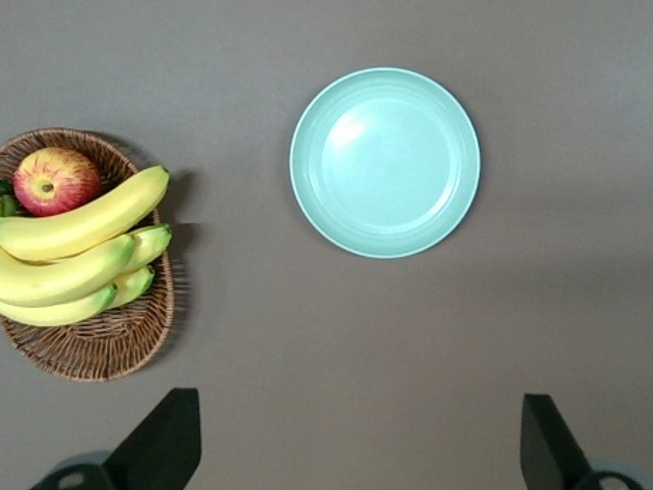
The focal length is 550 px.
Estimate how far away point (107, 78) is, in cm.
58.5
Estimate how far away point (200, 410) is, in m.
0.64
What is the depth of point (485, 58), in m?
0.58
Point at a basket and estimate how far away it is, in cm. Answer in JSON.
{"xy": [112, 345], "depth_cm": 61.7}
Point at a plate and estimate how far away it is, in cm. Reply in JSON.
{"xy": [384, 158], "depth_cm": 58.6}
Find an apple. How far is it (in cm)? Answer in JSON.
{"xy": [55, 180], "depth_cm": 53.0}
